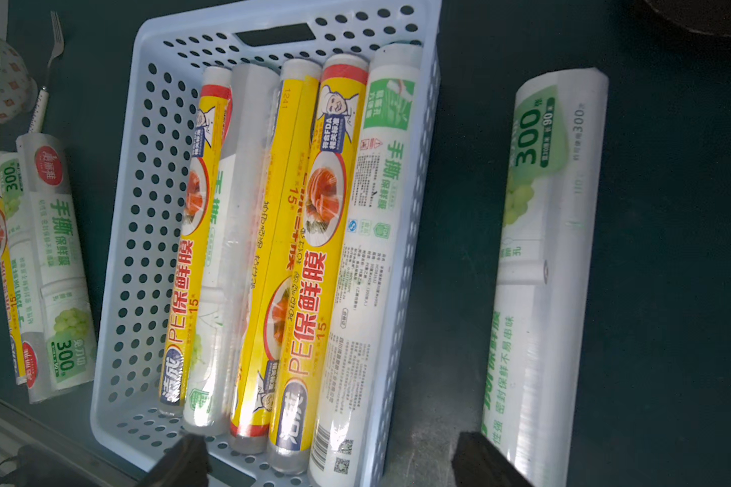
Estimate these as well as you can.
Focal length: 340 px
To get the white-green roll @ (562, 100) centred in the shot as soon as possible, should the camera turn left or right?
Right

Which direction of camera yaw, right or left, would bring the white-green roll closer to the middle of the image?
Right

